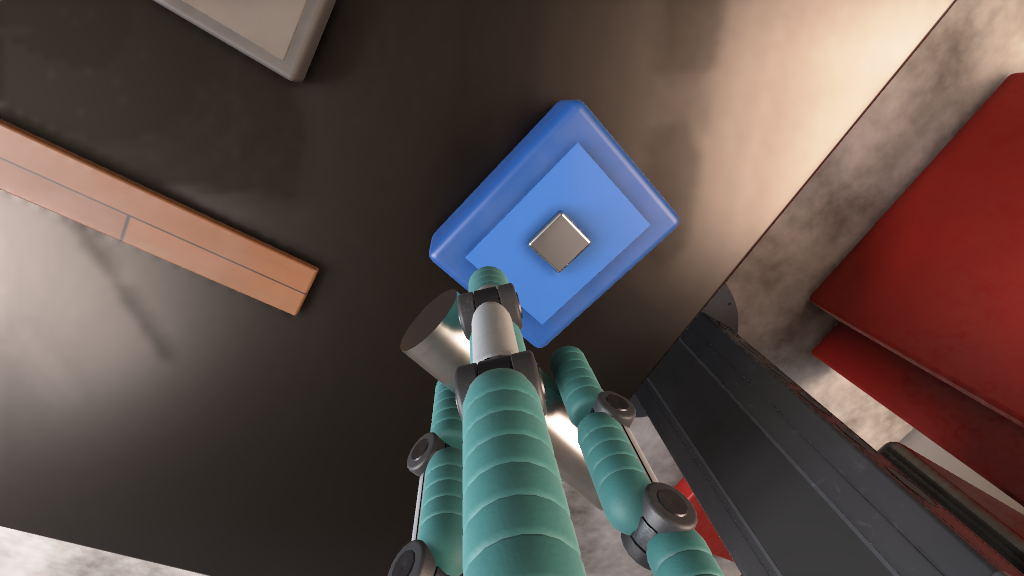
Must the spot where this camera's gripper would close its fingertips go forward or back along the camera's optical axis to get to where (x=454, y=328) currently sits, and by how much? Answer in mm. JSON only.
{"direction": "back", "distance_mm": 23}

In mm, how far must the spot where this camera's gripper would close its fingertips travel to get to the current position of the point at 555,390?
23

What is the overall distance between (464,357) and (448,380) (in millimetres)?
12

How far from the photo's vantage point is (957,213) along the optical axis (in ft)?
3.460

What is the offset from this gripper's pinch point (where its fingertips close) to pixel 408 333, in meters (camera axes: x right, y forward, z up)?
(-0.038, -0.008, 0.012)

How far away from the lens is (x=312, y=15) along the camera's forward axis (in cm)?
28.6

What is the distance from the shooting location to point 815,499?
61.1cm

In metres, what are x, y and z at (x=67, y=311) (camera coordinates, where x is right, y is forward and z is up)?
(-0.379, 0.368, -0.020)

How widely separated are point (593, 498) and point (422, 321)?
110 millimetres

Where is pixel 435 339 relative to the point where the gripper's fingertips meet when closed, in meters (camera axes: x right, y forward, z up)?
(-0.024, -0.025, 0.012)

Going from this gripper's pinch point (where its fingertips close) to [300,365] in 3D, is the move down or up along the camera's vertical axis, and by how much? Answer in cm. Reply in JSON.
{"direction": "down", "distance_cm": 4.4}

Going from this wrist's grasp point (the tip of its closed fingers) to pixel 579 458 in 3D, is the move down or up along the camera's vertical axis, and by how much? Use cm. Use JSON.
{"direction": "down", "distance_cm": 4.0}

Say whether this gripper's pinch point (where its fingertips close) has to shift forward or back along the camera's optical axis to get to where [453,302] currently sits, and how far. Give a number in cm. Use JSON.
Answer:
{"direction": "back", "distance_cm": 2.0}

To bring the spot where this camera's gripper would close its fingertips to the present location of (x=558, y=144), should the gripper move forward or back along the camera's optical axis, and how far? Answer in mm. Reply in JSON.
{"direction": "forward", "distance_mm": 130}

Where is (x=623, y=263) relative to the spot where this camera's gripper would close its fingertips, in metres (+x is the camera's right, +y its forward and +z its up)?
(0.092, 0.172, 0.049)

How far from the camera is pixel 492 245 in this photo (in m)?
0.324

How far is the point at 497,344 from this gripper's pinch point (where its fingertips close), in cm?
7.2

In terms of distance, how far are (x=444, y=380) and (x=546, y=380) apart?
42 mm

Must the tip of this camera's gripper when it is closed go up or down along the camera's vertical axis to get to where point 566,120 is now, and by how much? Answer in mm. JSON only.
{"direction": "up", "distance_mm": 146}

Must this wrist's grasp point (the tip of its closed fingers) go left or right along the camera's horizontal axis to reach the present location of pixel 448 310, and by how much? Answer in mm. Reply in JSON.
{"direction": "left", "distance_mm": 20}
